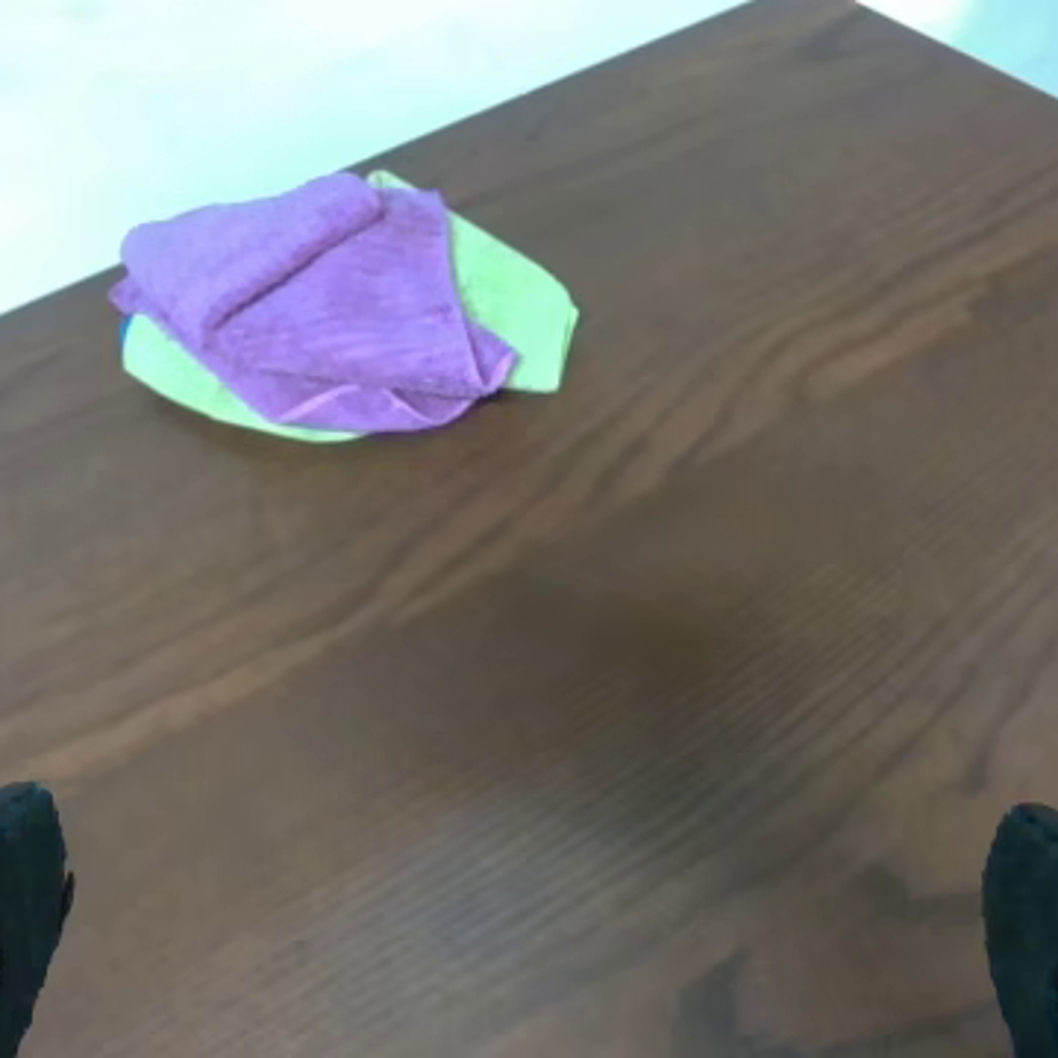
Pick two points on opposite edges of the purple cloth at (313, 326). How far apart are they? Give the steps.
Real span ≈ 12.2 cm
Edge pixels: (281, 197), (339, 428)
Span in pixels = √((339 - 281)² + (428 - 197)²) = 238 px
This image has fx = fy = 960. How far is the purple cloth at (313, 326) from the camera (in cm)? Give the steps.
Depth = focal length · real span / span in pixels = 960 · 12.2 / 238 = 49.2 cm
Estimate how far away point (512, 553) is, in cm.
42.4
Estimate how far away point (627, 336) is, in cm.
49.9
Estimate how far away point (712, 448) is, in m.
0.444
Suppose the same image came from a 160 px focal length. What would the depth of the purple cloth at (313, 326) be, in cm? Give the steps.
Depth = focal length · real span / span in pixels = 160 · 12.2 / 238 = 8.2 cm
